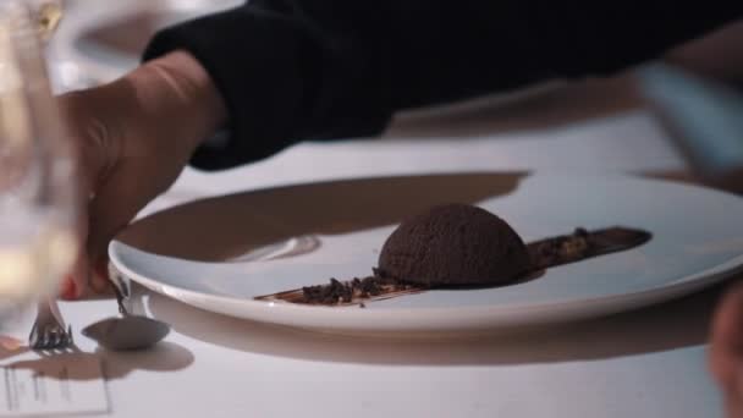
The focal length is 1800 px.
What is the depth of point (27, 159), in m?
0.621
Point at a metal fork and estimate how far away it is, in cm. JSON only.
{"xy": [49, 329], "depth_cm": 75.7}
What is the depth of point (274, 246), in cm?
89.0
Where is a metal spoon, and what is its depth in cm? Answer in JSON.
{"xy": [126, 325], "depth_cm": 75.1}
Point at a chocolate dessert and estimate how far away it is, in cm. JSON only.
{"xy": [461, 256], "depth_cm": 78.2}
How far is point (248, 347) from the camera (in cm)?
75.3
